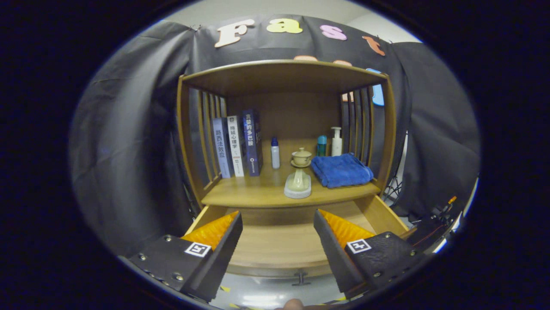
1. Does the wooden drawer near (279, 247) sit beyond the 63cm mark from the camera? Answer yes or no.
no
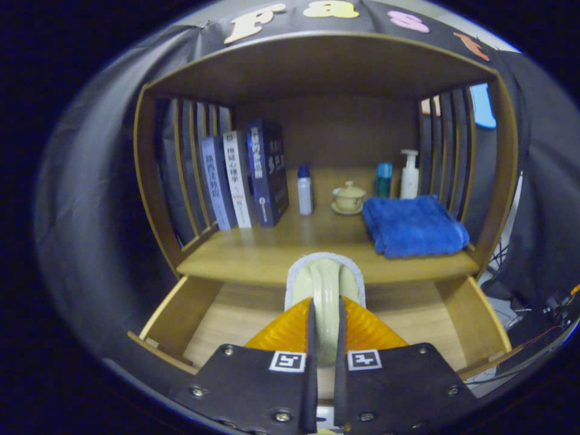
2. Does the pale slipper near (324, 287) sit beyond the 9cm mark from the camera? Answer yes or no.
yes
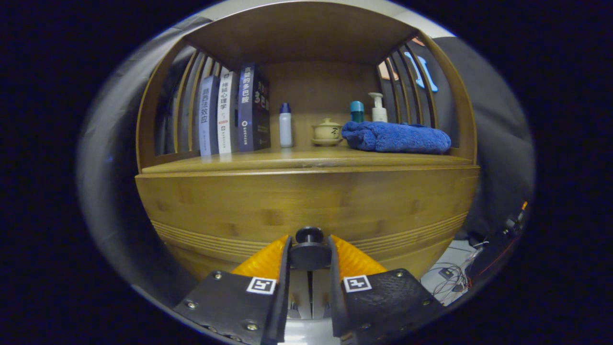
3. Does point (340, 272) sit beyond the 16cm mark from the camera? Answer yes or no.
no
